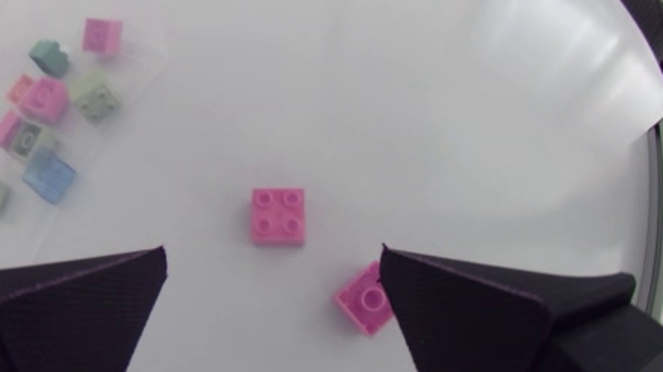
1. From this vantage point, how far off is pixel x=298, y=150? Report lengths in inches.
9.1 inches
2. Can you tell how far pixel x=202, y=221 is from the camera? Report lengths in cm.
20.8 centimeters
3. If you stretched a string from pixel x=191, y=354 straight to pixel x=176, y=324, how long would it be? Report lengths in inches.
0.8 inches
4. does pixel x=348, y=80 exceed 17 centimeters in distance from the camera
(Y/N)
Y
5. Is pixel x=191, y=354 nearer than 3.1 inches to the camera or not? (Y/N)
N
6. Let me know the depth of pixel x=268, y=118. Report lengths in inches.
9.4 inches
